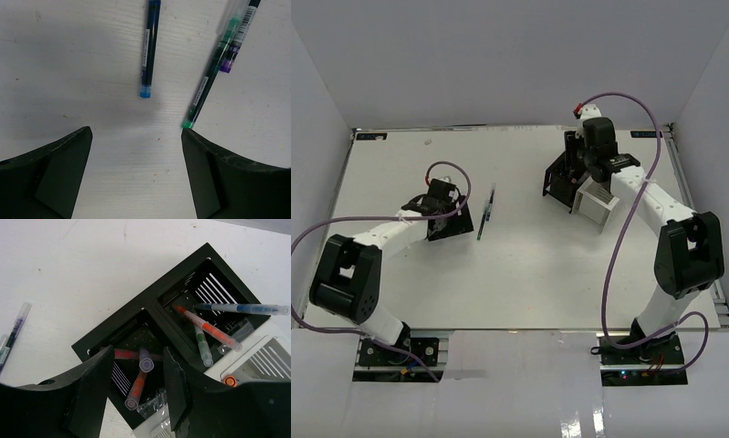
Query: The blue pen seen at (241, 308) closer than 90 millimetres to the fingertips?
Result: No.
